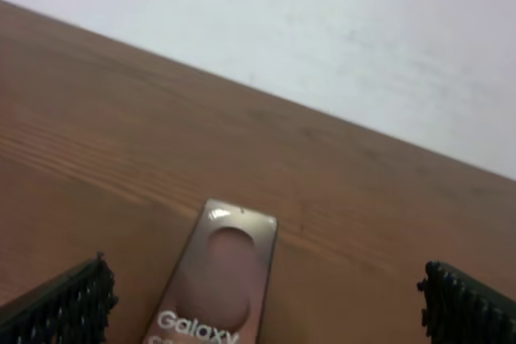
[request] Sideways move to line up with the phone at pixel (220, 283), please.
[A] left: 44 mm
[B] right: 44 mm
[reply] A
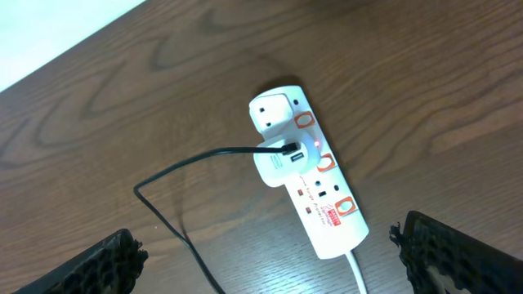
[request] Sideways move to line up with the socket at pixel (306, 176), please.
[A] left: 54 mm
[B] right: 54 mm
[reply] B
